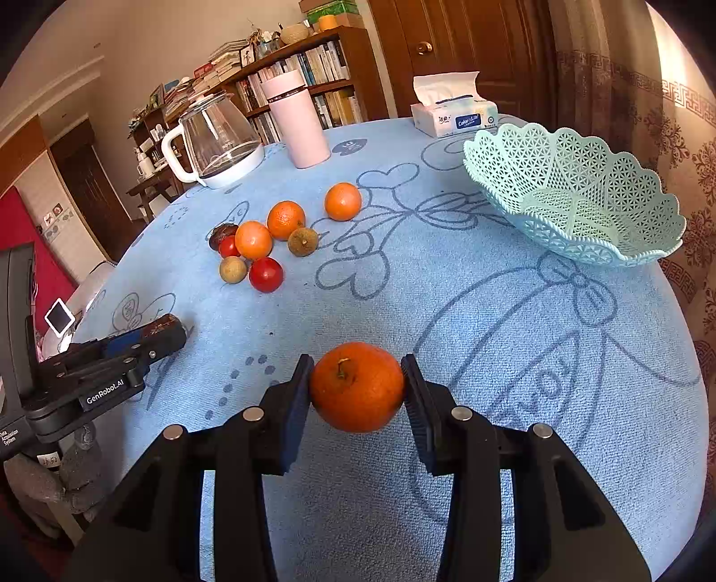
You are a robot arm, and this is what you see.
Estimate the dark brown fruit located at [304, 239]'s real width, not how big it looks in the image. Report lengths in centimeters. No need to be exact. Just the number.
3
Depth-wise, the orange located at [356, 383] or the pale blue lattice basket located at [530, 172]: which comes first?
orange
